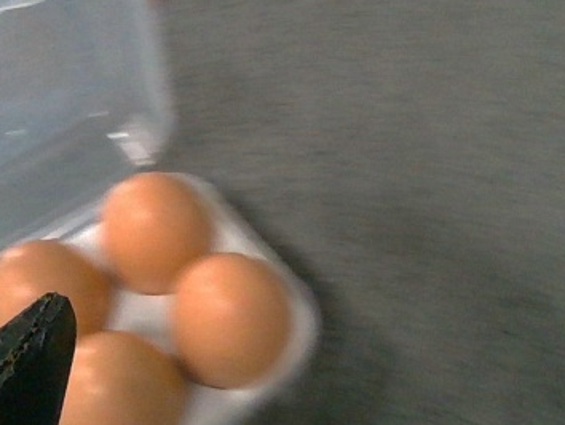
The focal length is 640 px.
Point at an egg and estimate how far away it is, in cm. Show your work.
Position in the image: (230, 312)
Edge pixels: (231, 253), (231, 387)
Apparent size = 387 − 253 = 134 px
Real size ≈ 4.1 cm
Depth = focal length × real size ÷ apparent size = 640 × 4.1 ÷ 134 = 19.6 cm
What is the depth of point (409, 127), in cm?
32.0
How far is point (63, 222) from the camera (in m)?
0.251
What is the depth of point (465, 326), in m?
0.247
